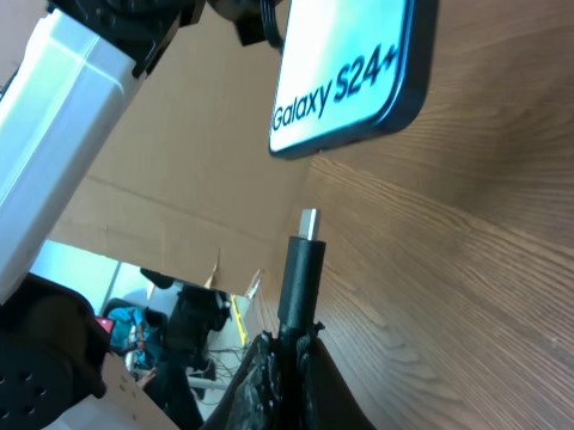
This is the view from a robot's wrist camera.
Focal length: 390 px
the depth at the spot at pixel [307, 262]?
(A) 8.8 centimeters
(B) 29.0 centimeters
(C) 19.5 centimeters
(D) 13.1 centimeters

A

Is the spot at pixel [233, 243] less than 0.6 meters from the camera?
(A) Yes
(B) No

B

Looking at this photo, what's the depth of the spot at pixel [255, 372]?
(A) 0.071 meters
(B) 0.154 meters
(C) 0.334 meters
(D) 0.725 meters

A

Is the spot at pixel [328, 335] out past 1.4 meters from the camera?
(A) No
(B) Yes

A

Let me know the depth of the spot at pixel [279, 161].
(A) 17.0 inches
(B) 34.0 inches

B

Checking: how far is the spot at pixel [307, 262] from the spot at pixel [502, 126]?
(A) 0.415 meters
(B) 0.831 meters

A

